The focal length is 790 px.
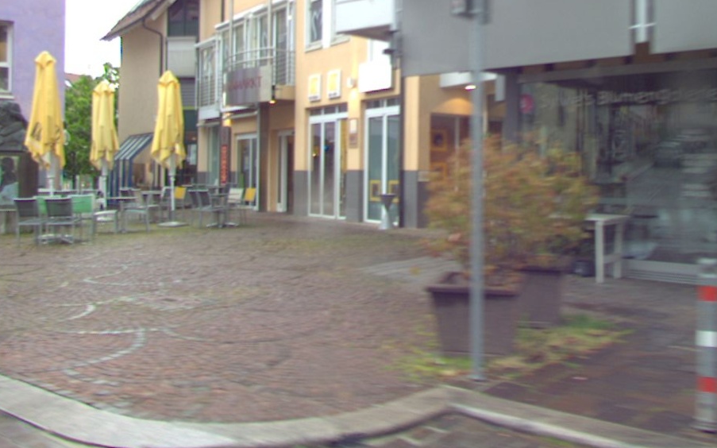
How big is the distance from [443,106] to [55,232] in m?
8.06

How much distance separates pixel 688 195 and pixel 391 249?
4868 mm

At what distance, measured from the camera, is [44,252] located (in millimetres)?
13464

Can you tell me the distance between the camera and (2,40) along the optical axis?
2428 centimetres

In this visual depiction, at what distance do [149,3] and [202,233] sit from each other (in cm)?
1799

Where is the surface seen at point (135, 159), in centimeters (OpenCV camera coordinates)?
(-890, -255, 3210)

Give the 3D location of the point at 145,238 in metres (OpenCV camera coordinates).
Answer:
(-4.17, 0.26, 15.88)

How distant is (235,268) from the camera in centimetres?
1104

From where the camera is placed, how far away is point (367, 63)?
1842 centimetres

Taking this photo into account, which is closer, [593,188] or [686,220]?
[593,188]

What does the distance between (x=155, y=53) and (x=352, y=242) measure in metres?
21.3

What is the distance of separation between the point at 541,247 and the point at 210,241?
10084 millimetres

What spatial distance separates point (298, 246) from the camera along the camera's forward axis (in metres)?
13.7

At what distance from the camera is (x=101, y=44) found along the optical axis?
37.4 meters

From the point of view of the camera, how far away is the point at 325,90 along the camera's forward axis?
20.2 m

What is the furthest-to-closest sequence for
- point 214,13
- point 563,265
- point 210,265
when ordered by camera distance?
point 214,13
point 210,265
point 563,265

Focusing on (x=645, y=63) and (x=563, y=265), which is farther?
(x=645, y=63)

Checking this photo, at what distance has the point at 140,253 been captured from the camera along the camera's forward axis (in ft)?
43.8

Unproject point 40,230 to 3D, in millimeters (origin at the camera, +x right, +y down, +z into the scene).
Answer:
(-5823, 99, 14920)

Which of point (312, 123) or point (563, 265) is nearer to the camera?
point (563, 265)

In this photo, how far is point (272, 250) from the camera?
13.2m

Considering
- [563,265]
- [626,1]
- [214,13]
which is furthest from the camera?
[214,13]

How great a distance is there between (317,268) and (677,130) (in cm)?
498
